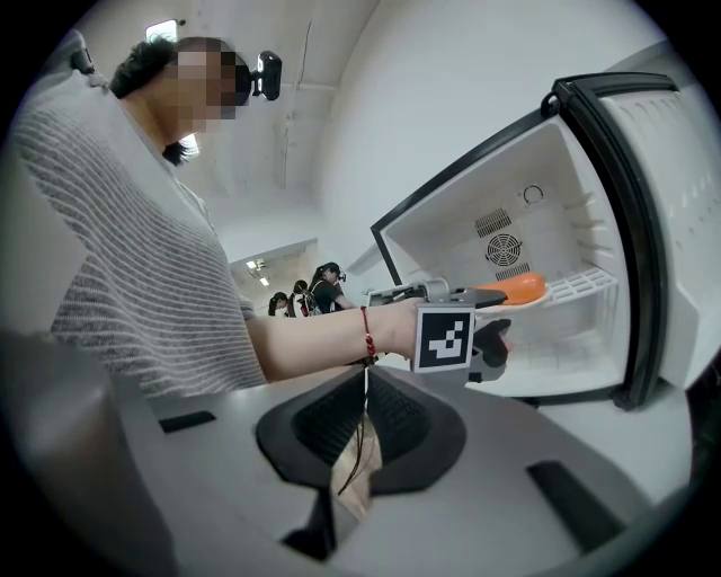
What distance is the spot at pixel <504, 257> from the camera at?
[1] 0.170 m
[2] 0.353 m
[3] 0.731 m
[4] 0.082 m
2
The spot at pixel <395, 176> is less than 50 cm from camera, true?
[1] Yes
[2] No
2
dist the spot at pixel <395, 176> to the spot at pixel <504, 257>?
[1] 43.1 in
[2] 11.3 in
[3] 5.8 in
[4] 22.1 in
1
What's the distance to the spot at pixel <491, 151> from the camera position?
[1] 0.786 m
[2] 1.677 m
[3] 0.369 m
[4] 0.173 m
4
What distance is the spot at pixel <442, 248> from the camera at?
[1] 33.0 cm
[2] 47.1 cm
2
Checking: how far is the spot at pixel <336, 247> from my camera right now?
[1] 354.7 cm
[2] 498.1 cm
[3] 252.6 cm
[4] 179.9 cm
3
